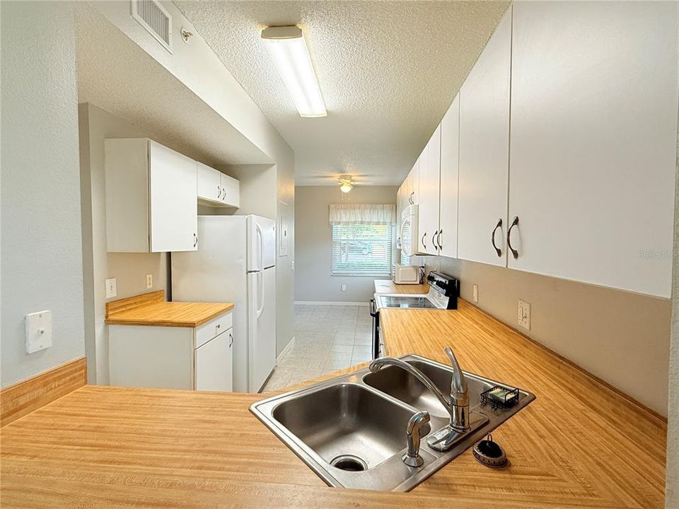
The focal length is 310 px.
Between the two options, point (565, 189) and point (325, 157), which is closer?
point (565, 189)

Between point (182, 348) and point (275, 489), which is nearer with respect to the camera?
point (275, 489)

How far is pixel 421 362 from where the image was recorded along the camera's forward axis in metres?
1.40

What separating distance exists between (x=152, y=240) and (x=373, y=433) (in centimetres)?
185

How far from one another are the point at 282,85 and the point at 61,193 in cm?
181

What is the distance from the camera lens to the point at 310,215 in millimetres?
6773

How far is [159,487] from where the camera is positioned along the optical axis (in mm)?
613

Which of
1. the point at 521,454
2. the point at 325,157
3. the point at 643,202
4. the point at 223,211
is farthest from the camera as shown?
the point at 325,157

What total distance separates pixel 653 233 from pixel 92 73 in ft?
7.14

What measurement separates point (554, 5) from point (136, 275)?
2765mm

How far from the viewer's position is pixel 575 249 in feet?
2.21

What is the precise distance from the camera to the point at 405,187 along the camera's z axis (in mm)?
4059

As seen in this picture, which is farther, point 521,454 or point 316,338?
point 316,338

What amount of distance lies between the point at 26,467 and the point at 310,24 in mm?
1992

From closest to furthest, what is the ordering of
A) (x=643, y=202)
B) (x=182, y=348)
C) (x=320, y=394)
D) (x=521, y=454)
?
1. (x=643, y=202)
2. (x=521, y=454)
3. (x=320, y=394)
4. (x=182, y=348)

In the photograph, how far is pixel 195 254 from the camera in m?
2.78

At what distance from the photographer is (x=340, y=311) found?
6.29 metres

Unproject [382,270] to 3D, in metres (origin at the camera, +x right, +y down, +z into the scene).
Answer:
(0.94, 0.34, 6.76)

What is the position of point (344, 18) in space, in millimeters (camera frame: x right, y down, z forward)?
(27, -1197, 1584)

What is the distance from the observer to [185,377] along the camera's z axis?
2148 millimetres

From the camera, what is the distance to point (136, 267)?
2.40m

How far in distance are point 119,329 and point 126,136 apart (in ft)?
4.44

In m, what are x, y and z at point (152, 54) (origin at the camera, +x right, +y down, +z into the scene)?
(-0.83, -0.89, 1.39)
